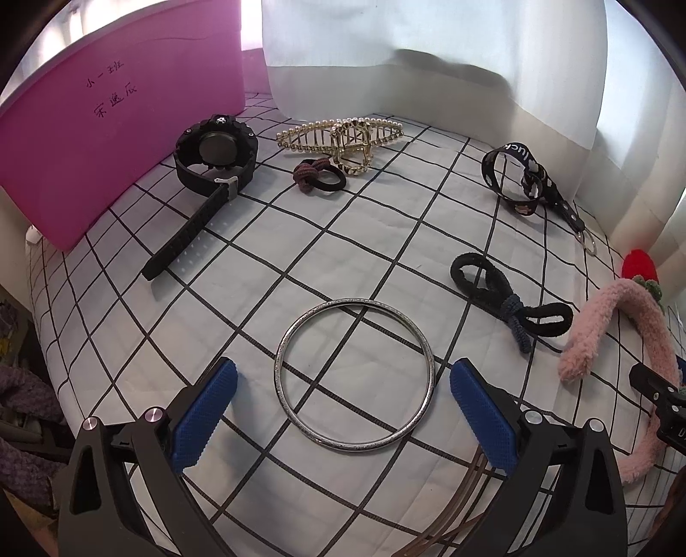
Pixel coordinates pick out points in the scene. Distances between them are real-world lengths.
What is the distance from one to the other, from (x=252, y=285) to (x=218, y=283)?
22 mm

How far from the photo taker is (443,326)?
0.124 m

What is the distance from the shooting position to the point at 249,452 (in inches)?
3.67

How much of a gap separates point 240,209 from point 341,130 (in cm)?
9.3

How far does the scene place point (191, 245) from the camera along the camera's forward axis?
0.154 m

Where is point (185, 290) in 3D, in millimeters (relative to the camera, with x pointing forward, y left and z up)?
(136, 94, -2)

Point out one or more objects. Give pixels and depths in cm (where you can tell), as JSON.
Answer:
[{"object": "silver bangle", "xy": [354, 376]}, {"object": "dark hair tie", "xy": [319, 176]}, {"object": "black grid", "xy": [257, 274], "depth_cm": 14.1}]

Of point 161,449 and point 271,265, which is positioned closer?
point 161,449

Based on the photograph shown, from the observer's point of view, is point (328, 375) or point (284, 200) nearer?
point (328, 375)

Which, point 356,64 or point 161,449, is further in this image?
point 356,64

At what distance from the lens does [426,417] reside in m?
0.102

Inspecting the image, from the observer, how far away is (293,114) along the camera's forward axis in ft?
0.823

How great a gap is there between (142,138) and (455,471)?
35.8 centimetres

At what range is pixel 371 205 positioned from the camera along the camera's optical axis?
0.169m

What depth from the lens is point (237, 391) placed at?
108 mm

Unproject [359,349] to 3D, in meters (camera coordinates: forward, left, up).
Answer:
(0.119, -0.008, -0.029)

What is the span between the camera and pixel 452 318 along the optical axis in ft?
0.416

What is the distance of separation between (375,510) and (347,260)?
127mm
